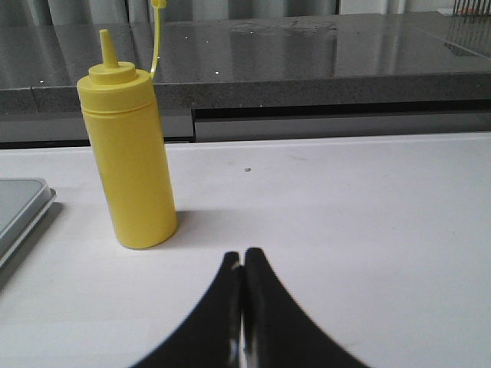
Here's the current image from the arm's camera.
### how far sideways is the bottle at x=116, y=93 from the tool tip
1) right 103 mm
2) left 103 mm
2)

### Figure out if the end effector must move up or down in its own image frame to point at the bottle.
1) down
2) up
2)

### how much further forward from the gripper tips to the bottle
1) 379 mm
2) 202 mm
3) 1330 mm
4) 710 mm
2)

